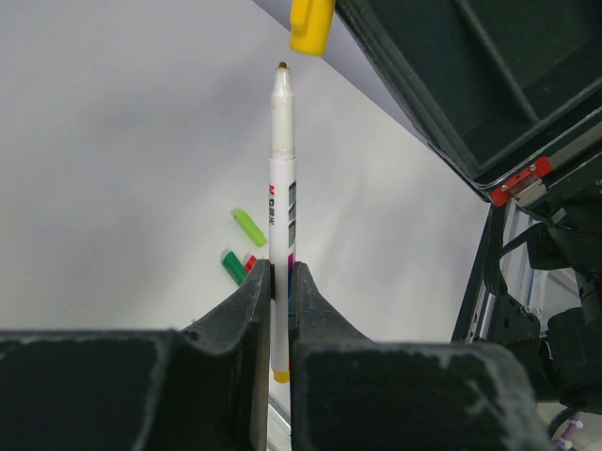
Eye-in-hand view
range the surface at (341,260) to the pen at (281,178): 28.6 cm
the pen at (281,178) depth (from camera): 12.7 cm
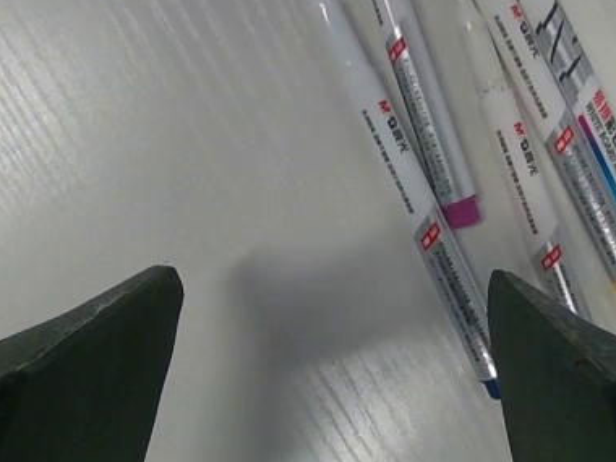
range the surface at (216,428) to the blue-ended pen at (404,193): 8.5 cm
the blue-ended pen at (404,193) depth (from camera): 17.4 cm
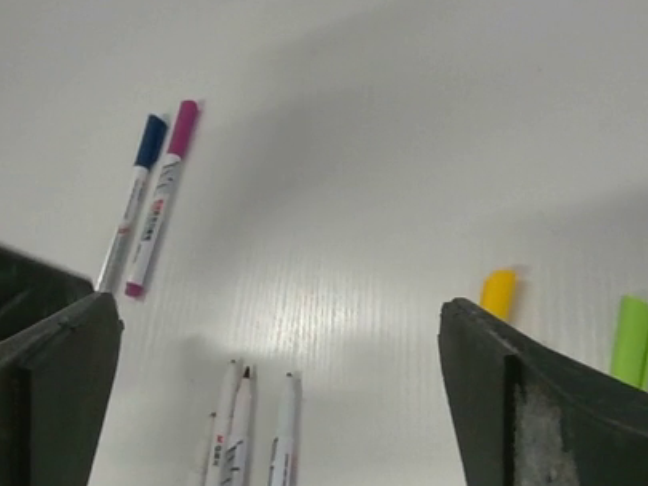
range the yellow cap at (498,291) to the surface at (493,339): 17.5 cm
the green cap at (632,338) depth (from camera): 25.1 cm
